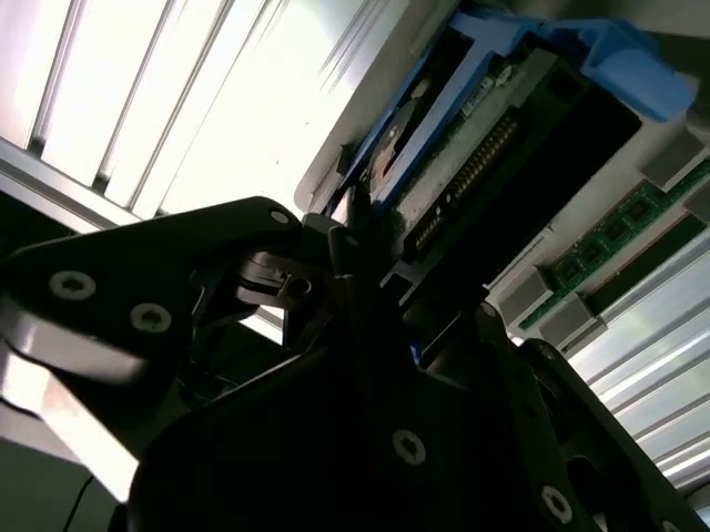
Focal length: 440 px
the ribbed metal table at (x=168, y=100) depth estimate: 238 mm
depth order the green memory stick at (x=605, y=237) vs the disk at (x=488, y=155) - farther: The green memory stick
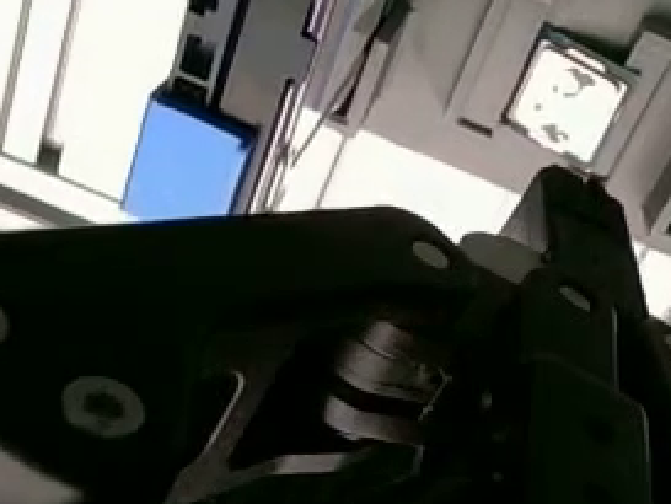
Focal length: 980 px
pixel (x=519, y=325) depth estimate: 110 mm
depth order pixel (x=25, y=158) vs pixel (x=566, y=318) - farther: Pixel (x=25, y=158)
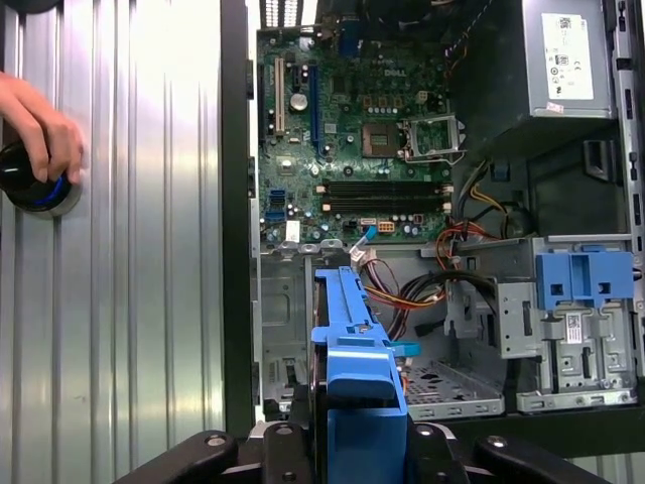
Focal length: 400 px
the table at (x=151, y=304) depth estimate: 446 mm
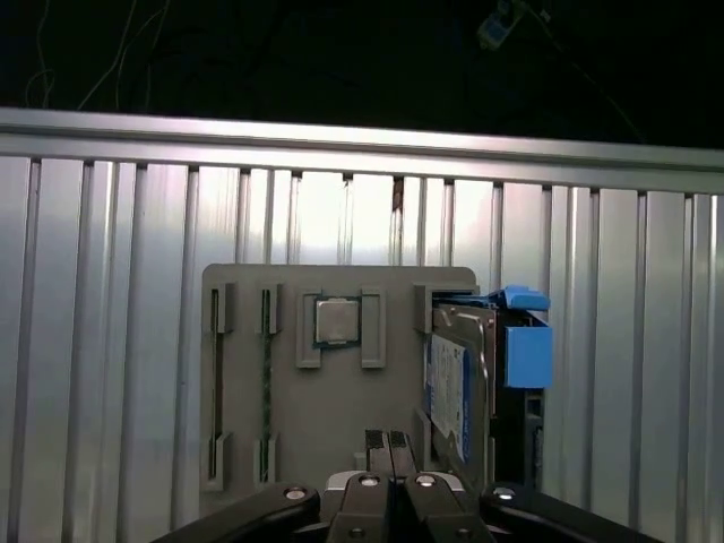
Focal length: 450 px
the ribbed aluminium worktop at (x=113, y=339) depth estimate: 338 mm
